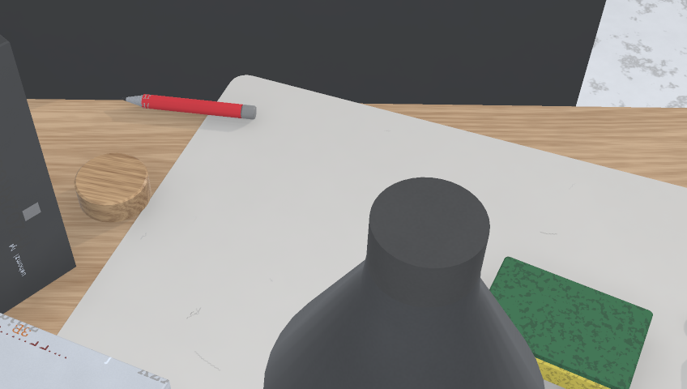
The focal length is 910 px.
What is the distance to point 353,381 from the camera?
246 millimetres

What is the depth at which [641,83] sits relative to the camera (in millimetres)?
1933

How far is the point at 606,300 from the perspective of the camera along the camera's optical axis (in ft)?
1.861

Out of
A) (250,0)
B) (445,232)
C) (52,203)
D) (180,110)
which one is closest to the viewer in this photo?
(445,232)

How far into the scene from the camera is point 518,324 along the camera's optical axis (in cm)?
55.3

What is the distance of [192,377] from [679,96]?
160.1 centimetres

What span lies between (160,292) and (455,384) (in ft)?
1.247

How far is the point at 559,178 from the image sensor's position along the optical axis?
0.673m

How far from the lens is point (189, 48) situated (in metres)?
1.098

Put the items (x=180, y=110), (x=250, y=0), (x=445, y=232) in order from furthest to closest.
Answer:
1. (x=250, y=0)
2. (x=180, y=110)
3. (x=445, y=232)

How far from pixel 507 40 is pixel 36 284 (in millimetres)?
689

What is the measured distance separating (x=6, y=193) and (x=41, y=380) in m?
0.119

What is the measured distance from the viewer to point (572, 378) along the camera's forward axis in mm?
540

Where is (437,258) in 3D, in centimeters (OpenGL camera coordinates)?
(2.2, -1.5, -21.9)

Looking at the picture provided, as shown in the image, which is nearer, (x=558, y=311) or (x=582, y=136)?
(x=558, y=311)

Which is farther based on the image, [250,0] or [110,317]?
[250,0]

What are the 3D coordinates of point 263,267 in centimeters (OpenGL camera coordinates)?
(-5.3, -4.9, -60.8)

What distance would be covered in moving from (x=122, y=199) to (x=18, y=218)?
0.293ft

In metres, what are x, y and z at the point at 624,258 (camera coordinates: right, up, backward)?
(0.191, -0.044, -0.622)

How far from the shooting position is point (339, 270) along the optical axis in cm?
60.9

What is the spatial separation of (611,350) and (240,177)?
0.284 metres

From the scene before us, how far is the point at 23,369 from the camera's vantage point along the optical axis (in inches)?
18.39
